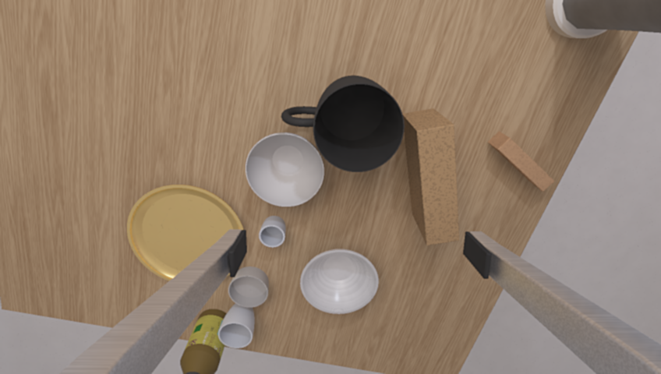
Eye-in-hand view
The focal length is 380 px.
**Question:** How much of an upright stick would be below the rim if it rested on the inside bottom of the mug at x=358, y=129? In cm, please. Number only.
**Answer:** 10

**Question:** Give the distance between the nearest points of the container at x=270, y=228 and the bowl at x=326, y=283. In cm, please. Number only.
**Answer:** 5

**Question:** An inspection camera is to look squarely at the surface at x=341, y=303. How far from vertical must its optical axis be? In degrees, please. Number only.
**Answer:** 55

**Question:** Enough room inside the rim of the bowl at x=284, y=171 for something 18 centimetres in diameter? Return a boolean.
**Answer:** false

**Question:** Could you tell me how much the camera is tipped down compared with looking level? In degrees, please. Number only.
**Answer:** 67

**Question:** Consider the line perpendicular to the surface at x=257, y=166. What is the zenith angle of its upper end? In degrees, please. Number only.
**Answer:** 54

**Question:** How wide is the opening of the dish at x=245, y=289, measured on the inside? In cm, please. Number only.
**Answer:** 6

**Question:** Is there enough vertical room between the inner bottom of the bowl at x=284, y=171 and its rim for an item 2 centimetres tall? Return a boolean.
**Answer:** true

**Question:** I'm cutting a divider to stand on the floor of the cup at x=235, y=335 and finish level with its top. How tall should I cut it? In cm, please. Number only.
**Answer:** 5

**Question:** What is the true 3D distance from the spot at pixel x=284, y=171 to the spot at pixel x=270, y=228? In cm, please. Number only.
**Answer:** 10

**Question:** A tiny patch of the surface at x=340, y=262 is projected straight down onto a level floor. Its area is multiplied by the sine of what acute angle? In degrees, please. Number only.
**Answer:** 90

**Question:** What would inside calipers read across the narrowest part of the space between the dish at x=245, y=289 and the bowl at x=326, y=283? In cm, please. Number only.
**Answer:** 6

